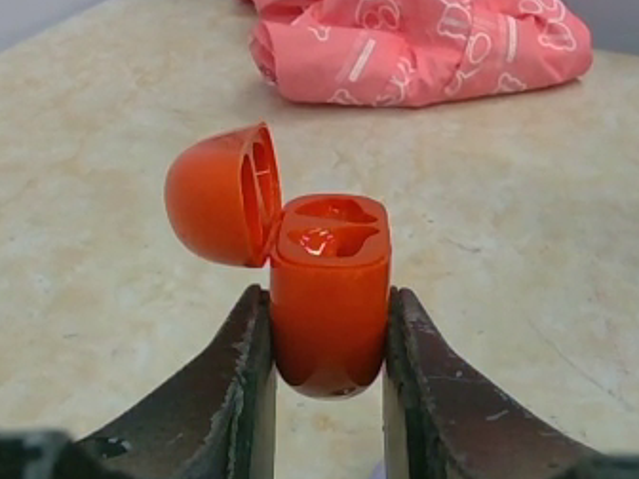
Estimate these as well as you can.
### Are the camera and the surface at (569,422) separated by more than 71 centimeters?
no

### Camera-to-surface at (356,405) range, in cm? Tell me briefly.
I'd say 37 centimeters.

### how far away is the surface at (56,200) from the camera in this shot
Answer in cm. Tell me briefly.
I'd say 52 centimeters.

### Determine the distance from the surface at (503,468) to the surface at (103,270). Answer in cm. Tell me briefly.
I get 42 centimeters.

### Which sits in front relative to the camera, the surface at (413,57) or the surface at (463,246)? Tell me briefly.
Looks like the surface at (463,246).

